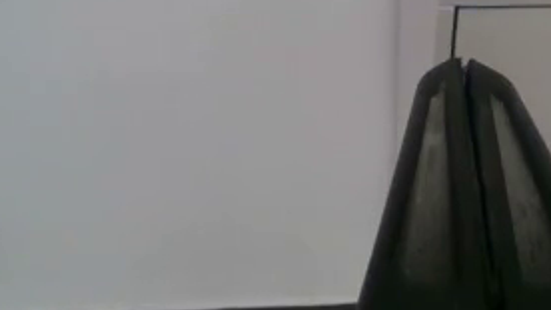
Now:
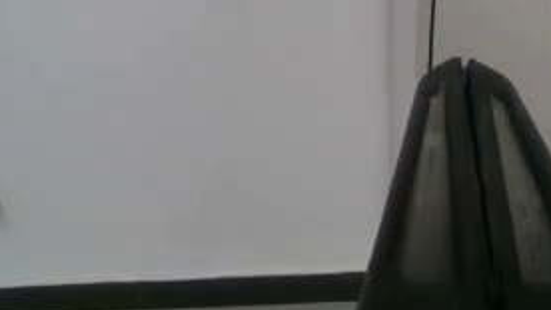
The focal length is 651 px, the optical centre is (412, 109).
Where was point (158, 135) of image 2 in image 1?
[145, 165]
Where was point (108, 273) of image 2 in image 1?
[94, 304]
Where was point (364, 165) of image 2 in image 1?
[366, 196]
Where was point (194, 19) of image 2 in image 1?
[182, 44]
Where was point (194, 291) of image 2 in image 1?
out of view
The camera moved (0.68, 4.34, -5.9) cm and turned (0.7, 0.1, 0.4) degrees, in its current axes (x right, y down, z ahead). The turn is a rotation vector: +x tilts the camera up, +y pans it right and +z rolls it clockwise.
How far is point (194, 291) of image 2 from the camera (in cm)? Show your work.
Match in image 1: out of view, so can't triangulate
Depth ~ 95.7 cm
